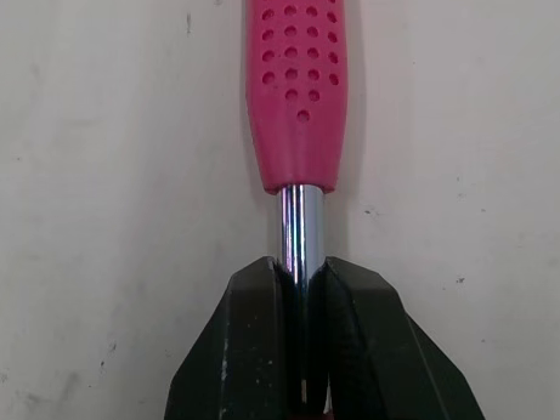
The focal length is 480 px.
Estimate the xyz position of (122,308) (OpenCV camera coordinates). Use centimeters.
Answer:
(-3.7, 2.3, 10.8)

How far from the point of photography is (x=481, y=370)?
10.2 cm

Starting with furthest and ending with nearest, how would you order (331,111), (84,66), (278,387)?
1. (84,66)
2. (331,111)
3. (278,387)

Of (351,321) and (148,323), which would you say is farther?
(148,323)

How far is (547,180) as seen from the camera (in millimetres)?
110

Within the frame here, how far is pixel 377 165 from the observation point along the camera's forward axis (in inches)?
4.44

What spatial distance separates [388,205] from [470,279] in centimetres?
2.5

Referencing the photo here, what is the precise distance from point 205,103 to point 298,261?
0.160 feet

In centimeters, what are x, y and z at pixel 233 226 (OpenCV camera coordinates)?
(-1.1, 0.4, 11.1)

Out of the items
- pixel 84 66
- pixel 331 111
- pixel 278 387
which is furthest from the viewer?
pixel 84 66

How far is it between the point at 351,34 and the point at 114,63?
2.38 inches

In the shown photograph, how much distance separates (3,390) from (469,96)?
12.9cm

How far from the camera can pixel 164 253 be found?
0.110m

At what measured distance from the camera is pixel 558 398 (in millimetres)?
100

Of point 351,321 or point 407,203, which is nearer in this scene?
point 351,321

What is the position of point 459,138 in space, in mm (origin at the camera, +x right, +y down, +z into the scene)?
(42, -17, 113)

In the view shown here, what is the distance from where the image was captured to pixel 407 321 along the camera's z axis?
0.233 ft

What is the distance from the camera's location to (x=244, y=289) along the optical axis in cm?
7.8

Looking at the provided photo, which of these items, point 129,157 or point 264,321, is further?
point 129,157

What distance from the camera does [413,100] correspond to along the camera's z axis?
115 millimetres

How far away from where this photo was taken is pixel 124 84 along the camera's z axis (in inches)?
4.77

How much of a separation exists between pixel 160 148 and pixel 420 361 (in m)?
0.080
